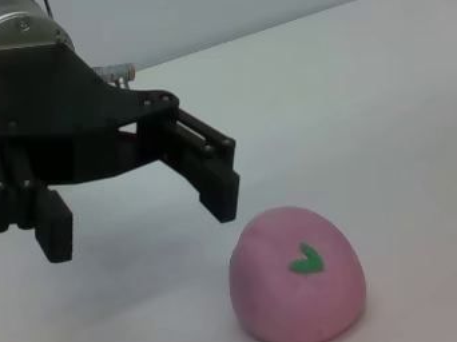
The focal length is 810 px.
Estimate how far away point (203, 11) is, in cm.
87.6
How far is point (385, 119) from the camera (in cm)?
59.6
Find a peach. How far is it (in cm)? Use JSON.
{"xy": [298, 277], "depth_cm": 37.8}
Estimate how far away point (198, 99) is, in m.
0.737
